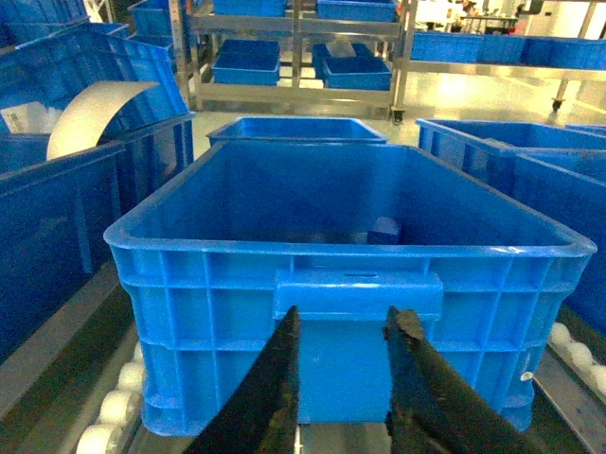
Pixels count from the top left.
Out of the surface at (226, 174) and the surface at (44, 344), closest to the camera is the surface at (44, 344).
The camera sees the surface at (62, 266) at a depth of 44.8cm.
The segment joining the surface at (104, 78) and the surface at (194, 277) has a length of 54.4cm.
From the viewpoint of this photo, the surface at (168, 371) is 27.1cm away.
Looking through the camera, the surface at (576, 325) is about 45.8cm away.
